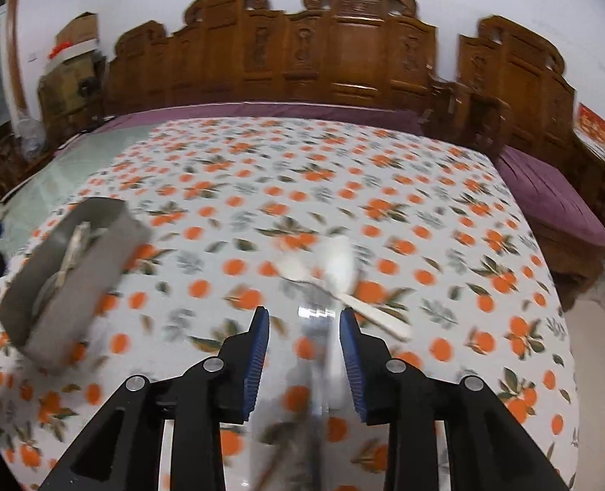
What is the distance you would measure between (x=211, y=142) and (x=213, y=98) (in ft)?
3.095

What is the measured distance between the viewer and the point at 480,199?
338 millimetres

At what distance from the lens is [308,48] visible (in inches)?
37.56

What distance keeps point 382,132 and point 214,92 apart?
3.513 ft

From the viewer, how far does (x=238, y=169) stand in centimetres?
38.7

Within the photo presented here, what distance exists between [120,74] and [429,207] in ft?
6.673

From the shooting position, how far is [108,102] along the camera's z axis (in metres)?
1.331

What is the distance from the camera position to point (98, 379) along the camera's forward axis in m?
0.155

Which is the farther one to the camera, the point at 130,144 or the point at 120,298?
the point at 130,144

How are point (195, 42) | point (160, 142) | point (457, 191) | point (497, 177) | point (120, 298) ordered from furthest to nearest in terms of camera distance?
point (195, 42), point (160, 142), point (497, 177), point (457, 191), point (120, 298)

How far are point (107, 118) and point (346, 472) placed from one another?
2180 mm

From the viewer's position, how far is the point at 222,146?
46.0 centimetres

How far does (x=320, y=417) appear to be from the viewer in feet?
0.496

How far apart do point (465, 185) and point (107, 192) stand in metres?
0.612

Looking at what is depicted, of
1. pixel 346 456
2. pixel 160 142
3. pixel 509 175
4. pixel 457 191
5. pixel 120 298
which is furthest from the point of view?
pixel 509 175

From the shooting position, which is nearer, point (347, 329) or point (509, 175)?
point (347, 329)

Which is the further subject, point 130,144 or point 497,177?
point 130,144

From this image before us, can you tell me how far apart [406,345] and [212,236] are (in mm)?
223

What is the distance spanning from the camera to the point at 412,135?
50.7cm

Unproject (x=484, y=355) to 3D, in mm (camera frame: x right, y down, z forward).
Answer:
(156, 94, 172)

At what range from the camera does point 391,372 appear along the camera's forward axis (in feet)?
0.241

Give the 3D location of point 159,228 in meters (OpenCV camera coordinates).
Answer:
(-0.178, -0.022, 0.293)

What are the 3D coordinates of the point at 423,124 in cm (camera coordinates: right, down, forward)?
(46.7, -47.4, 87.0)
